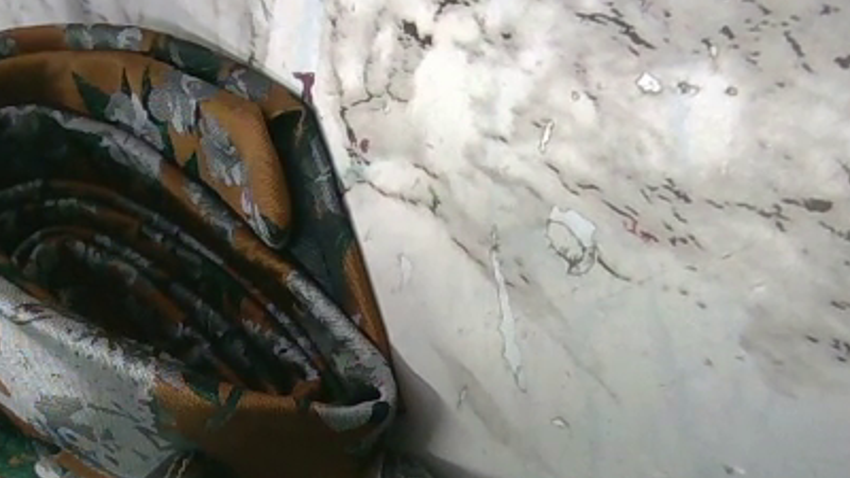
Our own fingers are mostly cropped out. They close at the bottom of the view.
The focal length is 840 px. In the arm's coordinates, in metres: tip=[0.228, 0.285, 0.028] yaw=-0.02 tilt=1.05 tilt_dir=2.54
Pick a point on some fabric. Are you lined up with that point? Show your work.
Fabric: pixel (147, 287)
Where the gripper would land if it went straight down: (295, 471)
Offset right in the picture ≈ -0.037 m
Offset up in the picture ≈ 0.027 m
Picture right, in the arm's axes = (cos(yaw), sin(yaw)) = (cos(-0.02), sin(-0.02)) = (1.000, -0.020)
Picture up, in the arm's axes = (-sin(yaw), cos(yaw)) = (0.020, 1.000)
Move = offset right × picture right + offset up × picture up = -0.037 × (1.000, -0.020) + 0.027 × (0.020, 1.000) = (-0.036, 0.028) m
Goal = tip + move = (0.228, 0.285) + (-0.036, 0.028) = (0.192, 0.313) m
Distance to move = √((-0.036)² + 0.028²) = 0.046 m
Lined up (within 0.02 m)? 0.046 ≥ 0.02, so no
